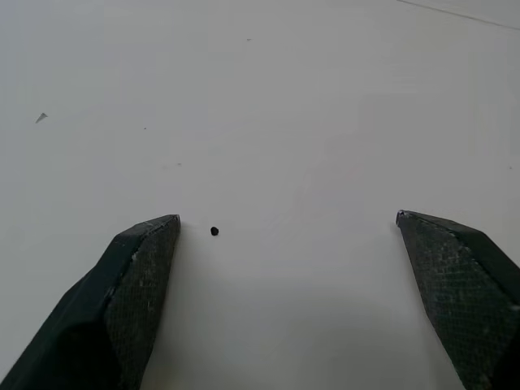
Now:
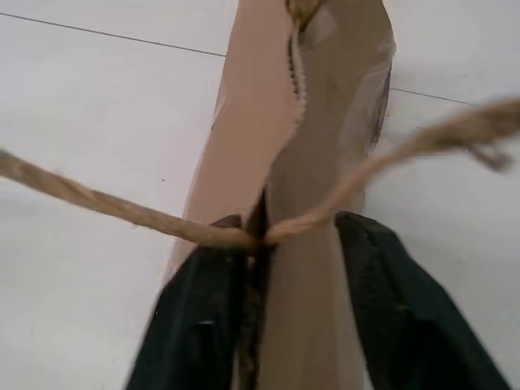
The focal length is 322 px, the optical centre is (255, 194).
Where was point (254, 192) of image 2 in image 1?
moved
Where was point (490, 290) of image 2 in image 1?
out of view
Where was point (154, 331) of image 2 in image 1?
on the gripper
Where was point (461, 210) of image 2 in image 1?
out of view
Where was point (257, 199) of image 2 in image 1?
moved
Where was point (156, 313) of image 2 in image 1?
on the gripper
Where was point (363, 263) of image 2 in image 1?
on the gripper
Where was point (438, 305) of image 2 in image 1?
on the gripper
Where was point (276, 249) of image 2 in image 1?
moved
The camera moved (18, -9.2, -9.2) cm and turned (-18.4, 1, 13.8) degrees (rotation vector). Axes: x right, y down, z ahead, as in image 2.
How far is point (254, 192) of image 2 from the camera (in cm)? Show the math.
In image 1: it moved, so can't triangulate
Depth by eye ≈ 7.9 cm
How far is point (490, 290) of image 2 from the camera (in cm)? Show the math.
In image 1: out of view, so can't triangulate
Depth by eye ≈ 17.9 cm
